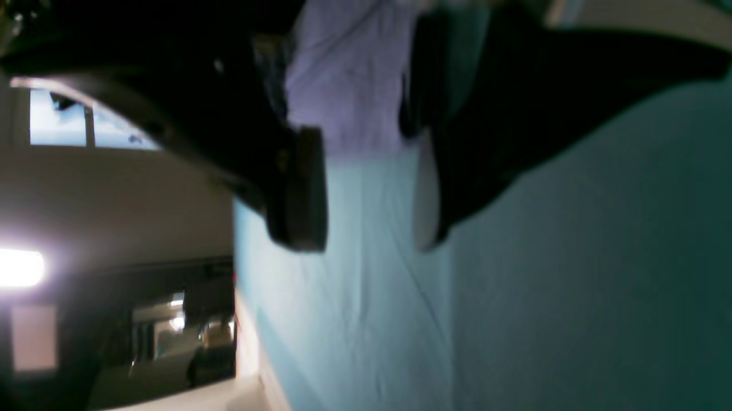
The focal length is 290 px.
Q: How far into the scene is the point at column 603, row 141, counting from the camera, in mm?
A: 136
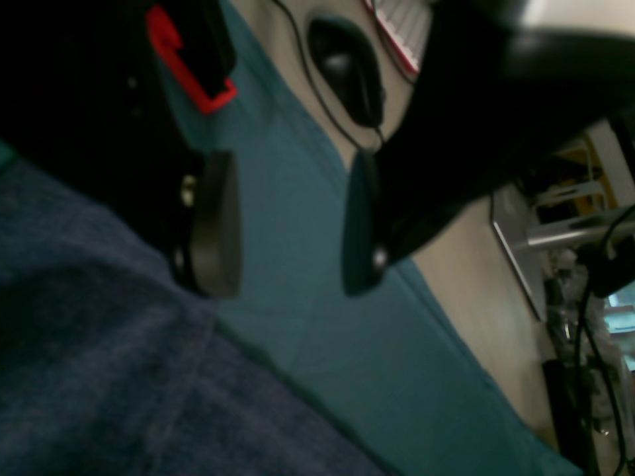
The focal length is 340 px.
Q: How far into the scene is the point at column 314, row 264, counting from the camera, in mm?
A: 230
